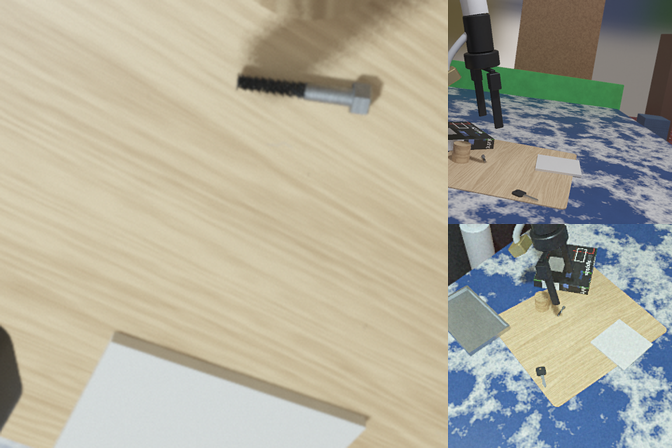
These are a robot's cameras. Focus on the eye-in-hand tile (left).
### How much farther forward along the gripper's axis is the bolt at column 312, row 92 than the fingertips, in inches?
about 3.1 in

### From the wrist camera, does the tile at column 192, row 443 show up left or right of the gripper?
left

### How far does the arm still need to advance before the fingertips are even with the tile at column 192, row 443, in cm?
about 12.0 cm

